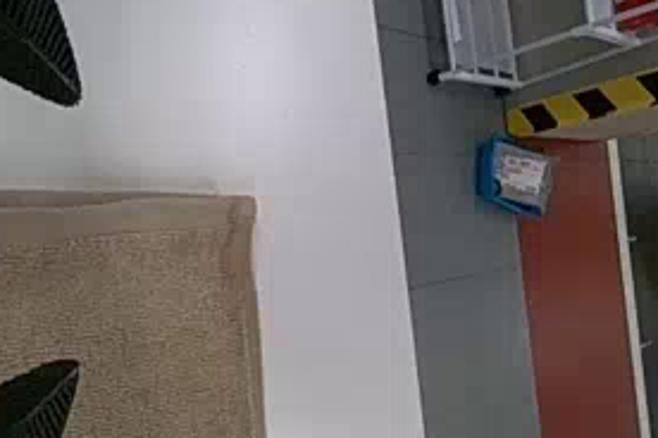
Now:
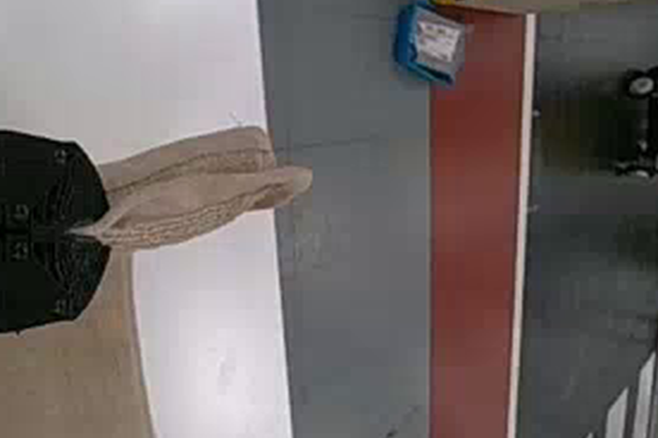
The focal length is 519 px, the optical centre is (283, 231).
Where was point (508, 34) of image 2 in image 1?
[591, 161]
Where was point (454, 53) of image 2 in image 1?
[541, 185]
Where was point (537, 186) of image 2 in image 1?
[647, 318]
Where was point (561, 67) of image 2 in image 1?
[651, 190]
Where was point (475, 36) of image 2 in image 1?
[561, 167]
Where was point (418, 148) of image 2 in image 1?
[511, 285]
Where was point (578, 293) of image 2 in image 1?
out of view
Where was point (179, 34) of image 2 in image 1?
[309, 218]
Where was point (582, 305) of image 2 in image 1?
out of view
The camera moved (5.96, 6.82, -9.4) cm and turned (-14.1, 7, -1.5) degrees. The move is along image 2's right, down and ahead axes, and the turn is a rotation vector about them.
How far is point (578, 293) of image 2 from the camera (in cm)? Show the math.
Match in image 1: out of view, so can't triangulate
Depth by eye: about 351.6 cm
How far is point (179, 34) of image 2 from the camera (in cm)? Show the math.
Match in image 1: (309, 218)
Lens distortion: small
Without the rotation = (309, 218) rotated by (14.1, -7, 1.5) degrees = (247, 86)
Shift in x = 247 - 179 = 68 px
Pixels from centre = 247 - 283 = -36 px
Depth = (focal length * move right - pixels from centre * move ahead) / shift = (519 * 5.96 - (-36) * (-9.4)) / 68 = (3093.24 - 338.4) / 68 = 2754.84 / 68 = 40.5 cm
